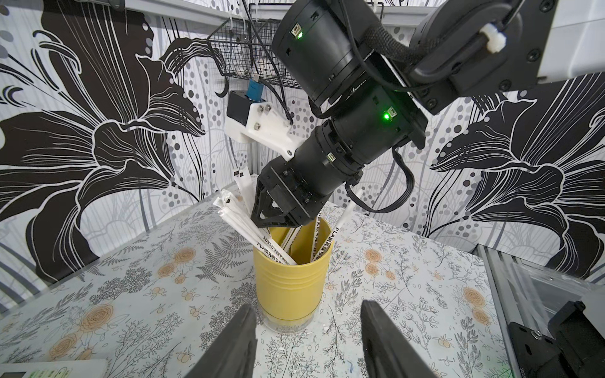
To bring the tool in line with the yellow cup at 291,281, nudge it left.
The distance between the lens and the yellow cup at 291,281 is 10 in.
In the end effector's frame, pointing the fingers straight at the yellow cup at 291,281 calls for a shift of 1 in to the left and 5 in down.
